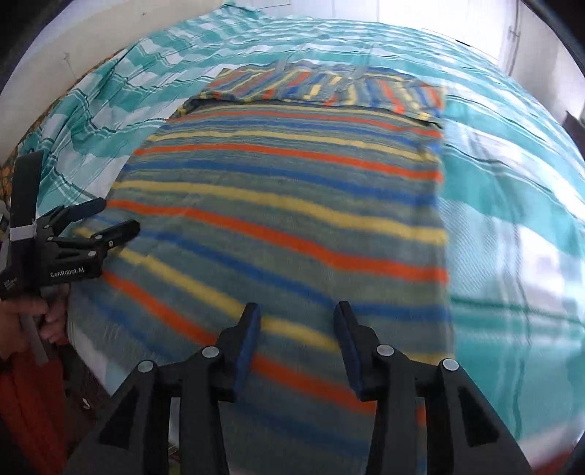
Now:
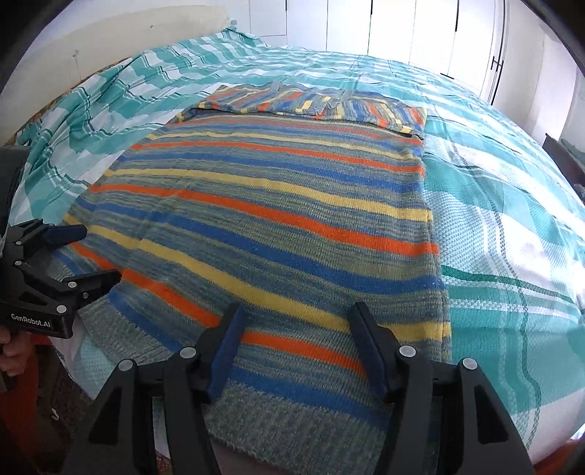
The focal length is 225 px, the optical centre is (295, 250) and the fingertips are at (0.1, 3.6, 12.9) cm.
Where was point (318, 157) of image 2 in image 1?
[329, 161]
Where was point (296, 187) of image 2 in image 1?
[305, 202]
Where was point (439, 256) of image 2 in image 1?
[451, 282]
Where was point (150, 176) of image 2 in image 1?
[156, 191]
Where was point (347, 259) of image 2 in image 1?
[358, 288]
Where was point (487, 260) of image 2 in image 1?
[498, 283]
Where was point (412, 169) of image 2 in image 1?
[429, 173]
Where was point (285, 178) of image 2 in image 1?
[294, 190]
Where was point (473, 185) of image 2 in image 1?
[494, 187]
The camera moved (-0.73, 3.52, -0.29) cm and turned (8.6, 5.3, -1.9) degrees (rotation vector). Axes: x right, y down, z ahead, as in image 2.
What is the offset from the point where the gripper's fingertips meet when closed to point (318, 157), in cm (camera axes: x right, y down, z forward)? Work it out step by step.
Same point in image 1: (329, 161)
Lens distortion: small
Without the rotation = (329, 161) rotated by (-8.6, -5.3, 1.9) degrees = (309, 200)
Disparity in y = 200 - 157 = 43 px
Pixels from centre = 200 - 250 = -50 px
Depth = (focal length * move down - pixels from centre * move ahead) / disparity = (225 * 3.52 - (-50) * (-0.29)) / 43 = (792 - 14.5) / 43 = 777.5 / 43 = 18.1 cm
Right of the camera: about 2.0 cm
Down from the camera: about -8.0 cm
From the fingertips = (right, down, depth) - fingertips = (2.0, -8.0, 18.1) - (0.1, 3.6, 12.9) = (1.9, -11.6, 5.2) cm
Between the fingers? no
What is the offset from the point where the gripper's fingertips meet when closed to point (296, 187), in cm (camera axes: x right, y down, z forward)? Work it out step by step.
Same point in image 1: (305, 202)
Lens distortion: small
Without the rotation = (305, 202) rotated by (-8.6, -5.3, 1.9) degrees = (285, 236)
Disparity in y = 236 - 187 = 49 px
Pixels from centre = 236 - 250 = -14 px
Depth = (focal length * move down - pixels from centre * move ahead) / disparity = (225 * 3.52 - (-14) * (-0.29)) / 49 = (792 - 4.06) / 49 = 787.94 / 49 = 16.1 cm
Right of the camera: about 0.1 cm
Down from the camera: about -4.7 cm
From the fingertips = (right, down, depth) - fingertips = (0.1, -4.7, 16.1) - (0.1, 3.6, 12.9) = (0.0, -8.3, 3.2) cm
Between the fingers? no
